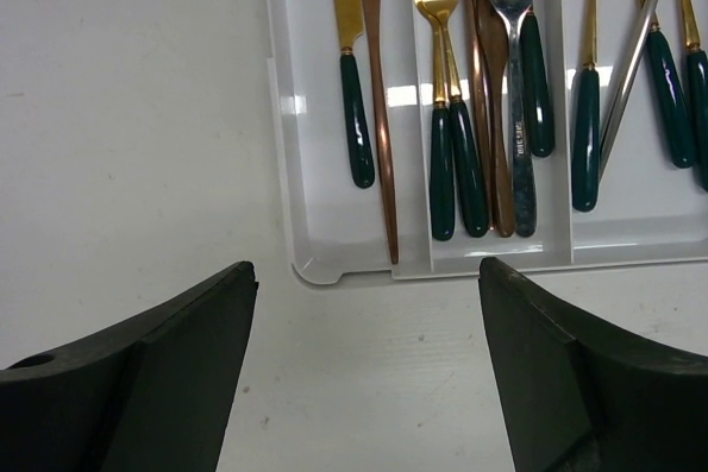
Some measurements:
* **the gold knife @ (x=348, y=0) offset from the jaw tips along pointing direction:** 19.8 centimetres.
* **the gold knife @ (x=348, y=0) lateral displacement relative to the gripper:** Left by 1.5 centimetres.
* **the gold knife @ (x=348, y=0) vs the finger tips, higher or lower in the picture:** Higher.
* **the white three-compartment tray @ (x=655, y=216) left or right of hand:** Right.
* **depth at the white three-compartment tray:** 29.1 centimetres.
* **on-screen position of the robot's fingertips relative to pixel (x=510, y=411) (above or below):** Above.
